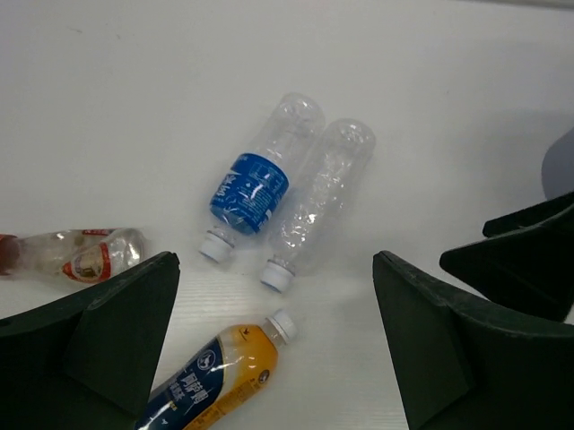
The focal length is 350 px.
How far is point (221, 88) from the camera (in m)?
0.460
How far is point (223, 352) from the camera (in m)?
0.300
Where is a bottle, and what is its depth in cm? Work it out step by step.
Position in the image: (231, 367)
Edges: (196, 354), (239, 405)
Apparent span = √((239 − 196)² + (405 − 354)²) = 67 px
True span ≈ 5.7 cm
Depth = focal length × true span / apparent span = 350 × 5.7 / 67 = 29.8 cm
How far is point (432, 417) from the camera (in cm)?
9.1
